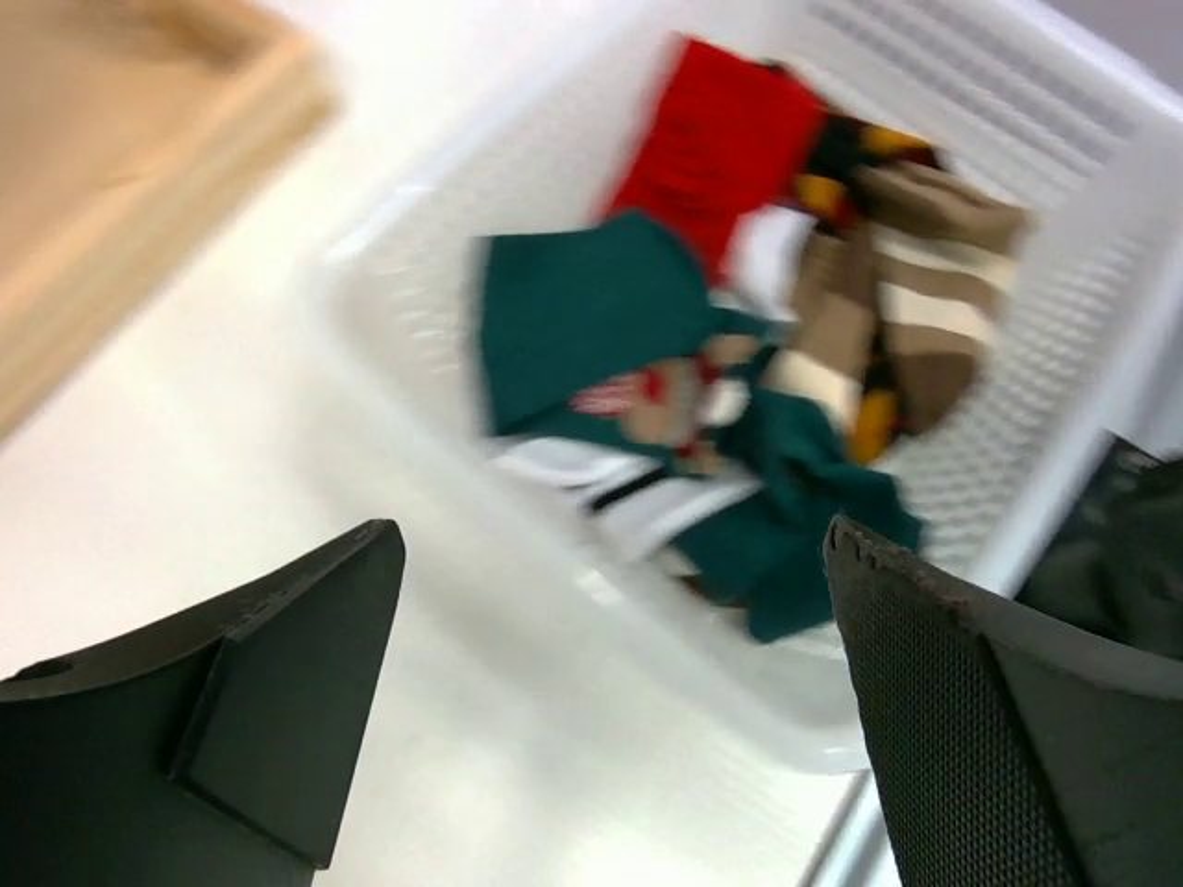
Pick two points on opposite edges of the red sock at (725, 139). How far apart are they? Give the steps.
Actual span ≈ 9.0 cm
Opposite edges: (682, 237), (759, 65)
Apparent span = √((759 − 682)² + (237 − 65)²) = 188 px
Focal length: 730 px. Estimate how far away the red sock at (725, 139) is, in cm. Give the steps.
Distance = focal length × actual span ÷ apparent span = 730 × 9.0 ÷ 188 = 34.9 cm
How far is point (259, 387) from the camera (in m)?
0.354
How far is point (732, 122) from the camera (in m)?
0.346
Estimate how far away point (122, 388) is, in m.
0.349
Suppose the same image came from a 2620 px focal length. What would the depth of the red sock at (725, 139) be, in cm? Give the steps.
Distance = focal length × actual span ÷ apparent span = 2620 × 9.0 ÷ 188 = 125.4 cm
